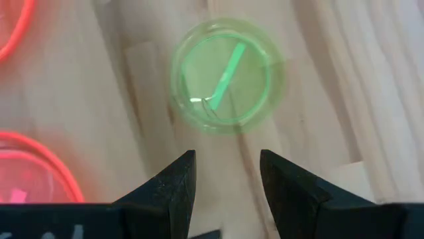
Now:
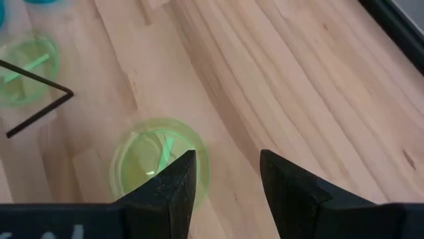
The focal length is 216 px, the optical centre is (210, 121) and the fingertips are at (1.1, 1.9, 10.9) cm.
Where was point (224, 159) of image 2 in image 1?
[298, 79]
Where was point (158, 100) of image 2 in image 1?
out of view
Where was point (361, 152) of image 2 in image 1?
out of view
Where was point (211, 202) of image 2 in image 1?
[275, 121]
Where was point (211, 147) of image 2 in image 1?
[286, 63]
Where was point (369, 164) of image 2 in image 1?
out of view
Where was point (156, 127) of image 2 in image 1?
[227, 30]
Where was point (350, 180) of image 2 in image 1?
out of view
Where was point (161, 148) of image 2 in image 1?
[230, 56]
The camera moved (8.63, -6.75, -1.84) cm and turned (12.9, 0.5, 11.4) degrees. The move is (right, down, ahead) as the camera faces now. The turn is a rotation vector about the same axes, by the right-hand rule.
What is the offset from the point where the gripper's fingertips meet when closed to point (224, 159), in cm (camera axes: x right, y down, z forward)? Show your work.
Match in image 1: (298, 79)
Lens distortion: small
Corrected for the turn = (298, 79) rotated by (-12.9, -0.5, -11.4) degrees = (289, 112)
Parallax in x = 289 - 224 = 65 px
Pixels from centre = 289 - 210 = 79 px
Depth = (focal length * move right - pixels from centre * move ahead) / parallax = (216 * 8.63 - 79 * (-1.84)) / 65 = (1864.08 - (-145.36)) / 65 = 2009.44 / 65 = 30.9 cm
Right of the camera = (x - centre x) * depth / focal length = (224 - 210) * 30.9 / 216 = 2.0 cm
Down from the camera = (y - centre y) * depth / focal length = (159 - 121) * 30.9 / 216 = 5.4 cm
Offset = (right, down, depth) - fingertips = (2.0, 5.4, 30.9) - (1.1, 1.9, 10.9) = (0.9, 3.5, 20.0) cm
Would the fingertips close on that exact spot? no
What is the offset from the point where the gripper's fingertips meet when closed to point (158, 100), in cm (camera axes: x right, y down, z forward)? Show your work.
Match in image 1: out of view, so can't triangulate
Estimated depth: about 34.8 cm
Right of the camera = (x - centre x) * depth / focal length = (158 - 210) * 34.8 / 216 = -8.4 cm
Down from the camera = (y - centre y) * depth / focal length = (100 - 121) * 34.8 / 216 = -3.4 cm
Offset = (right, down, depth) - fingertips = (-8.4, -3.4, 34.8) - (1.1, 1.9, 10.9) = (-9.5, -5.3, 23.9) cm
Would the fingertips close on that exact spot? no
